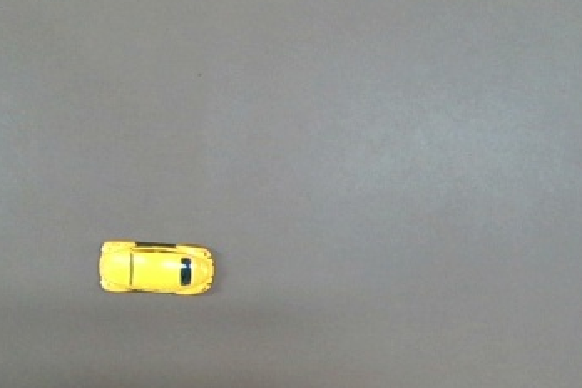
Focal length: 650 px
How far does the yellow beetle car @ (x=131, y=265) extend at its longest? A rough figure will do.
4 inches

